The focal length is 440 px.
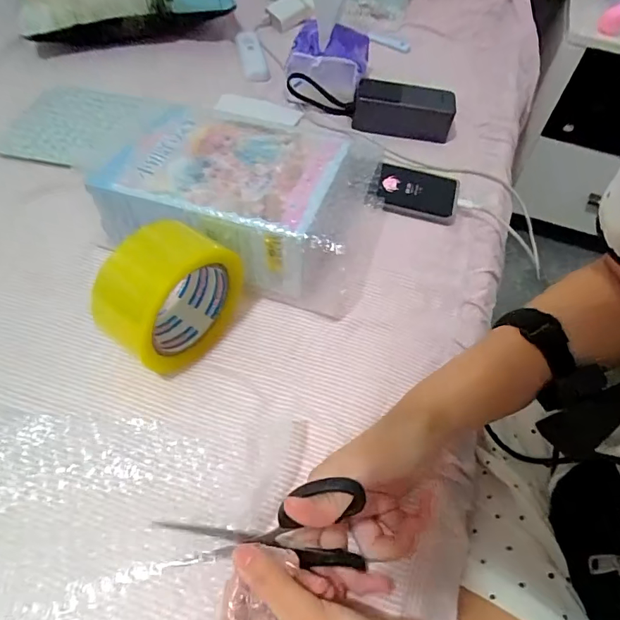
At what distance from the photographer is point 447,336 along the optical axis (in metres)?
0.410

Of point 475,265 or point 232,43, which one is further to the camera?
point 232,43

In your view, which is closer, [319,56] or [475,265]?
[475,265]

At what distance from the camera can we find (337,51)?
22.27 inches

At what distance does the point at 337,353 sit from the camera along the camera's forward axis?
37.9 centimetres

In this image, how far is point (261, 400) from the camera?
1.138 feet

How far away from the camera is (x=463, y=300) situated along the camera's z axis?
17.46 inches

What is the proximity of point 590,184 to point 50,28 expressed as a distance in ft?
3.597

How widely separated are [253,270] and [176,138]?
158 millimetres

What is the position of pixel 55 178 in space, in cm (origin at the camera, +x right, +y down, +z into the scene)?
(-29.3, -15.1, 50.0)

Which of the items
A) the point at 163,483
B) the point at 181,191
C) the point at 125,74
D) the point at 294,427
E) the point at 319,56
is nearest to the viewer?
the point at 163,483

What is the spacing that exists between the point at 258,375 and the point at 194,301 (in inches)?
3.52

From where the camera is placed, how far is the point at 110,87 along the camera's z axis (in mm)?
698

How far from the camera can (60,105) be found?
565mm

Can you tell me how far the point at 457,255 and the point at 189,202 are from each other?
0.289 metres

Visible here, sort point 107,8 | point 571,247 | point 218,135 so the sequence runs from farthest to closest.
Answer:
point 571,247, point 107,8, point 218,135

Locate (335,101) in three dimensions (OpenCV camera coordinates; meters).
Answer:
(0.035, -0.287, 0.597)

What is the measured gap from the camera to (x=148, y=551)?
25.8 cm

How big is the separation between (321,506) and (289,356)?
16.2 centimetres

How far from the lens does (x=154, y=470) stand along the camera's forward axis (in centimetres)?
30.7

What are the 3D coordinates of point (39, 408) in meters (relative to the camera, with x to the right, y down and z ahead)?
(-0.204, 0.075, 0.328)

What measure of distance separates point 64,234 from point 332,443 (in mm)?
346
